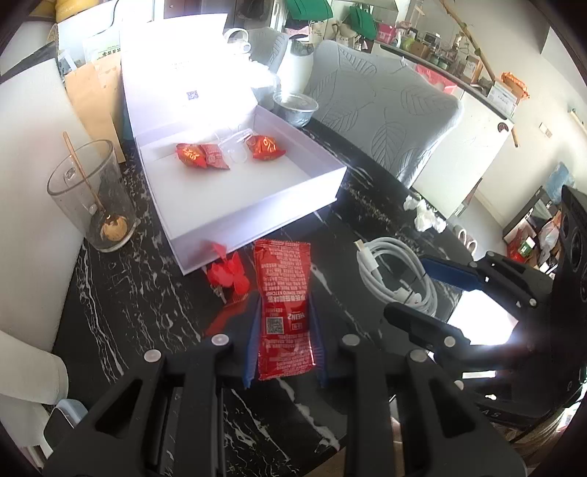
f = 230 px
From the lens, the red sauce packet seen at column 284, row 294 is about 11.2 cm away.
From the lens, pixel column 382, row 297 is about 13.1 cm away.
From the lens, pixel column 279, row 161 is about 34.2 cm away.
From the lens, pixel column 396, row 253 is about 15.8 cm away.
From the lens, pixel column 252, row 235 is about 24.5 cm away.
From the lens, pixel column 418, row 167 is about 44.8 cm away.
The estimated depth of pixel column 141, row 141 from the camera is 26.8 cm.
